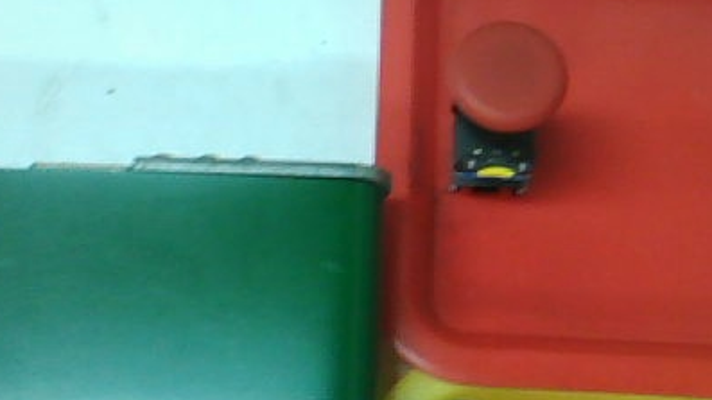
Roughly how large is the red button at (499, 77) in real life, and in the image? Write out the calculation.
Real span ≈ 3.7 cm
Edges: (451, 77), (565, 77)
Apparent span = 565 - 451 = 114 px
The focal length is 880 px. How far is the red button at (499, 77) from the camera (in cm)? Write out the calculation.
Depth = focal length * real span / apparent span = 880 * 3.7 / 114 = 28.6 cm
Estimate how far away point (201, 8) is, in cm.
37.5
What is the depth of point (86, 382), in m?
0.26
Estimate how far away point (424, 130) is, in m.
0.34
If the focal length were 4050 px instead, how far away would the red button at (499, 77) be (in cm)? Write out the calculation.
Depth = focal length * real span / apparent span = 4050 * 3.7 / 114 = 131.4 cm
